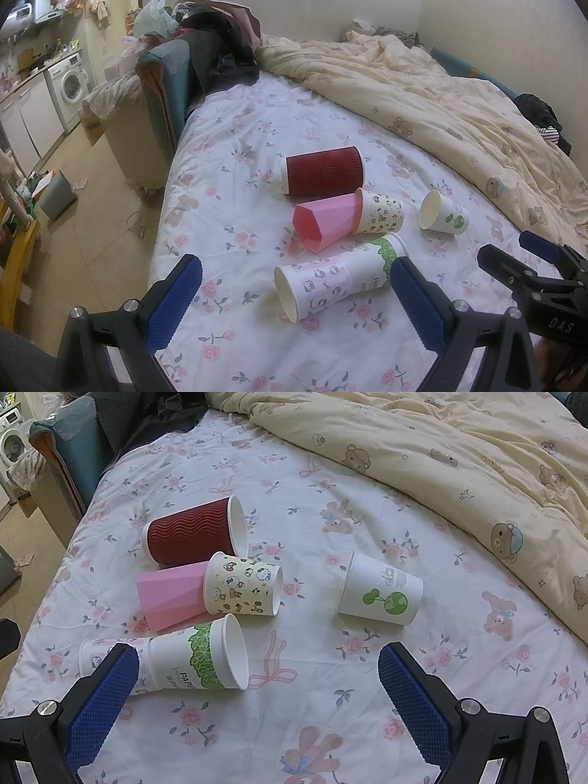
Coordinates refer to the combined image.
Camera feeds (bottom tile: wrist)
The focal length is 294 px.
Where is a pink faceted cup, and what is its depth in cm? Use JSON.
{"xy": [170, 597], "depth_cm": 29.5}
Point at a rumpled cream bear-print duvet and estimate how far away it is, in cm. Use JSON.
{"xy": [460, 426], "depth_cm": 50.6}
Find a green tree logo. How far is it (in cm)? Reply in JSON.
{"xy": [373, 595], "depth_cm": 26.7}
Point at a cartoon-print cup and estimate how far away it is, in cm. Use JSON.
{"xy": [244, 590], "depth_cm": 28.8}
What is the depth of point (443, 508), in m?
0.360
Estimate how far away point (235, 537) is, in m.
0.354
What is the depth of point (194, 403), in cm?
99.7
